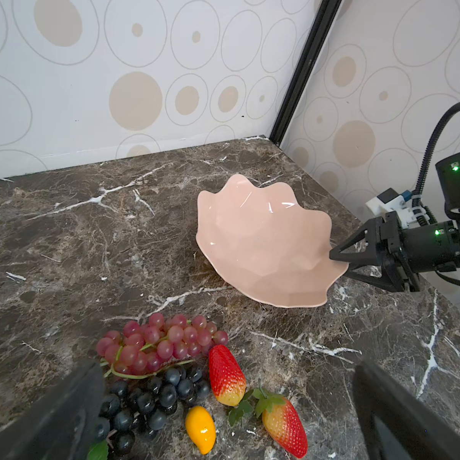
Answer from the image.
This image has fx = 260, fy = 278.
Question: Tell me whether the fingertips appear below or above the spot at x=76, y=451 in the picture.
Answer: above

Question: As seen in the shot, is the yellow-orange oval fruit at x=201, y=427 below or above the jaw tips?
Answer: below

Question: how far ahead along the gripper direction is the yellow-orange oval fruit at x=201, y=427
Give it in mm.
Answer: about 90 mm

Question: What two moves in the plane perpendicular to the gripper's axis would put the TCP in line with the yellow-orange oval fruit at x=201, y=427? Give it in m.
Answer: 0.024 m left, 0.201 m down

